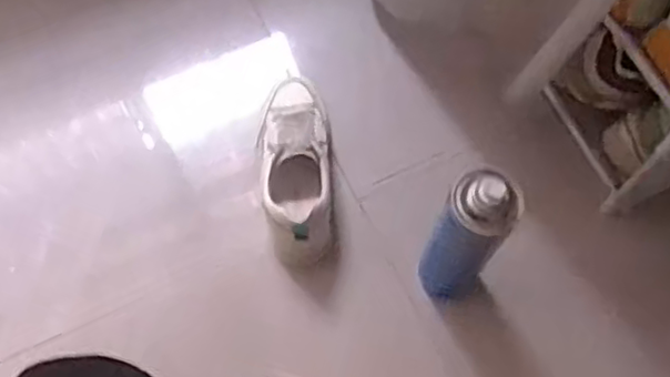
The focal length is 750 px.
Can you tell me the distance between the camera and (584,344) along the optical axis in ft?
2.86

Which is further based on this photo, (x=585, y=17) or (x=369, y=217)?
(x=369, y=217)

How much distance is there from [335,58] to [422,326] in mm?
505

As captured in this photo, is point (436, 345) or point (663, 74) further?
point (436, 345)

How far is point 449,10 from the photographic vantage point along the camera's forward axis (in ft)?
2.85

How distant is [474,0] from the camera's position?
83.1cm

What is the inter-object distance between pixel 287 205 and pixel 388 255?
127 millimetres

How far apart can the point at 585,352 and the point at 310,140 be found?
15.57 inches

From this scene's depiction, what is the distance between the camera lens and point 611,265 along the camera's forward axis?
873 millimetres

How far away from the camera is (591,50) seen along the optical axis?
778mm

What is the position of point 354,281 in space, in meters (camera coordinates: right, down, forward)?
(0.022, 0.104, 0.846)

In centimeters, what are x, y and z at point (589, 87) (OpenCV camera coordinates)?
(27.6, -11.0, 82.5)

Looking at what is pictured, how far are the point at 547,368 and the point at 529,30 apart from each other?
0.39 m

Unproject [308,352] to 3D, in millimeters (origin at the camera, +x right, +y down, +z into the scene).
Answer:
(-29, 181, 831)

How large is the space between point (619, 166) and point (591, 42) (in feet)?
0.58

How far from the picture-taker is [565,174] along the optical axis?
0.88 metres

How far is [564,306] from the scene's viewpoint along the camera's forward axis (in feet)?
2.90

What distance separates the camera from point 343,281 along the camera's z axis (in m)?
0.84

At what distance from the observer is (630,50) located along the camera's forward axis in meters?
0.73

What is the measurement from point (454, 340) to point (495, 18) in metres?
0.36
